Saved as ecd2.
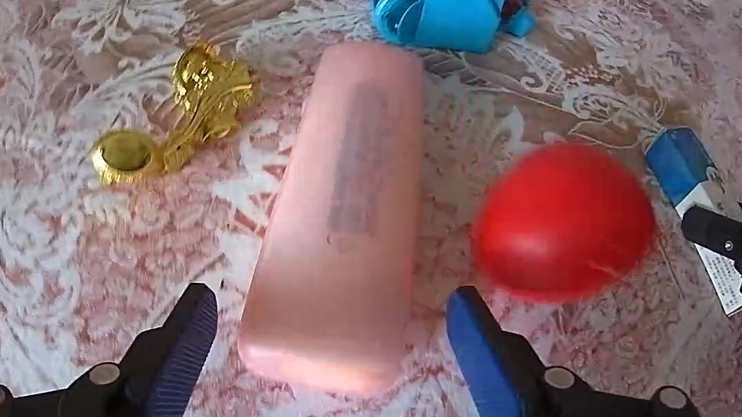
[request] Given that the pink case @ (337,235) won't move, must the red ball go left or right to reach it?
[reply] left
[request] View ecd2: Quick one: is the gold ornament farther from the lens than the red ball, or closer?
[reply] farther
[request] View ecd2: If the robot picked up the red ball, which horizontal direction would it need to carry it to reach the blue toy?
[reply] left
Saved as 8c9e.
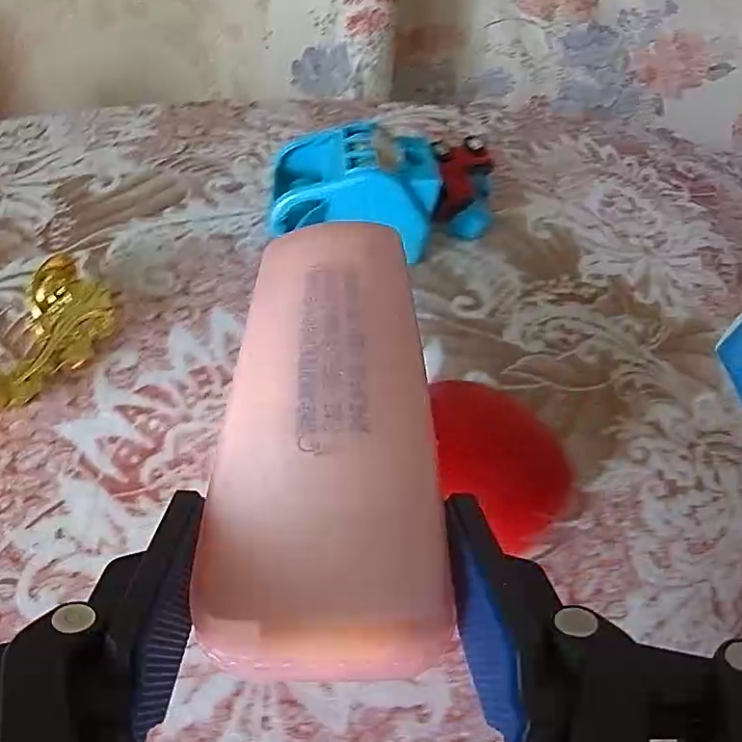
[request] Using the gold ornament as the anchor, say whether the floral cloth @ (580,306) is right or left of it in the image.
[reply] right
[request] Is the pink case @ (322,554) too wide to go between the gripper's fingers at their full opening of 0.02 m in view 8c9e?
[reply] Yep.
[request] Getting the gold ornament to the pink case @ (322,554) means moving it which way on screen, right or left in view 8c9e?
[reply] right
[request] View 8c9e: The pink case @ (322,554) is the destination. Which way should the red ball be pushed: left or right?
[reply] left
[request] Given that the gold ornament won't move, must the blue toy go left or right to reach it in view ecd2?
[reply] left
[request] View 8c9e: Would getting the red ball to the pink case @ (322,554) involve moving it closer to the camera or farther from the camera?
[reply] closer
